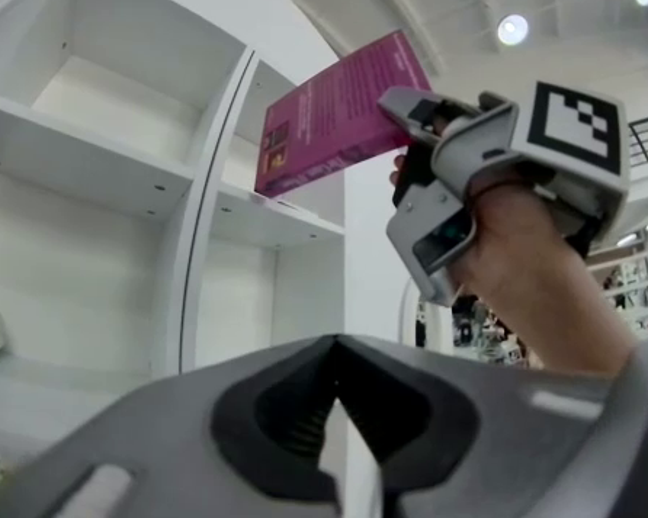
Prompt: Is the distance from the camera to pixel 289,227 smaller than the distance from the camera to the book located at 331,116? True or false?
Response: false

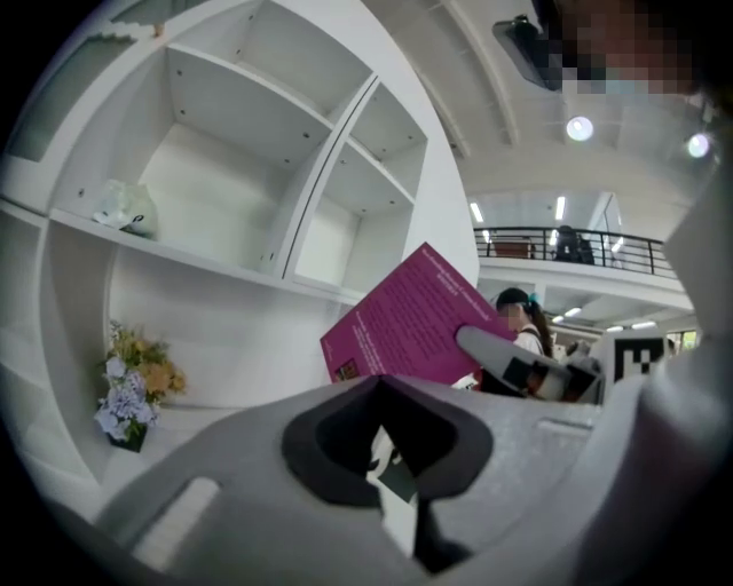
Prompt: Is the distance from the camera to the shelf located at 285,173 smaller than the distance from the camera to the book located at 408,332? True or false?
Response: false

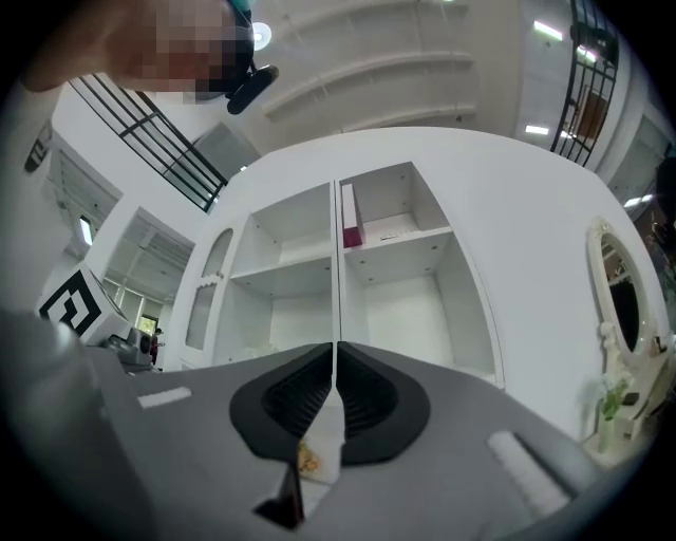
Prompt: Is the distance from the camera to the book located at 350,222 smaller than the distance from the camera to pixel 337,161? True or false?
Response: true

